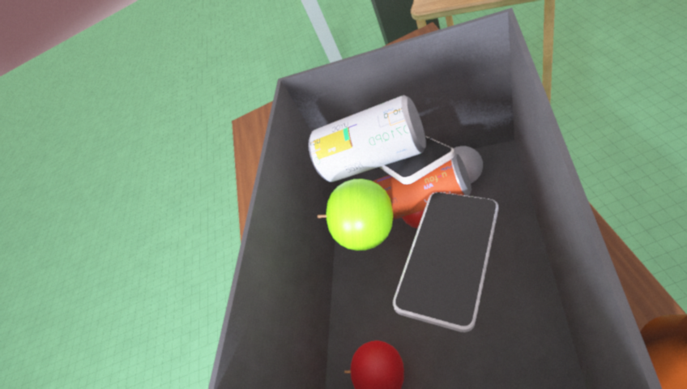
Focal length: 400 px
- How far is the can at pixel column 368, row 139 from me, looking through this camera, in millimeters? Roughly is fine. Just the number.
= 423
- Depth reading at point column 650, row 82, in millimeters? Roughly is fine. Just the number.
= 1355
- Let me know the depth of the phone at pixel column 448, row 262. (Unit: millimeters) Roughly is fine. Just the number.
= 369
- how far away is point column 466, row 112 from the camera in this shot
(Unit: millimeters) Roughly is fine. Just the number.
= 566
- Estimate the real-world distance between the can at pixel column 368, row 139 and point column 475, row 108. (Unit: millimeters) Roughly is fine. Just the number.
= 220
